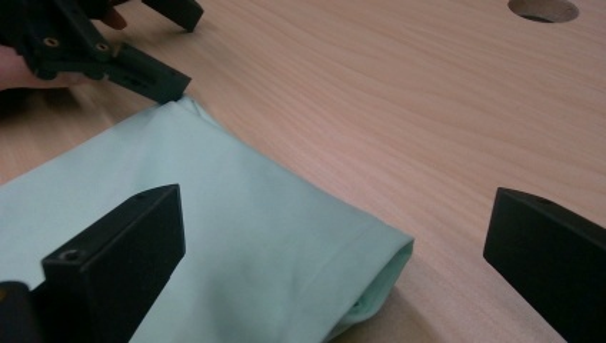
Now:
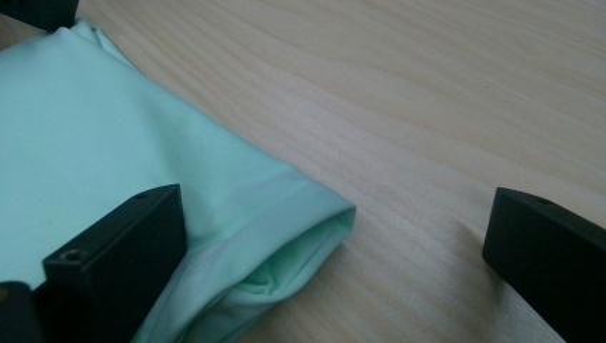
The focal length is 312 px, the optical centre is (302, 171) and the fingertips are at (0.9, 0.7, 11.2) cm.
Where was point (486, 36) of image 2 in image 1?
[514, 75]
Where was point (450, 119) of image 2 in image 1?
[493, 127]
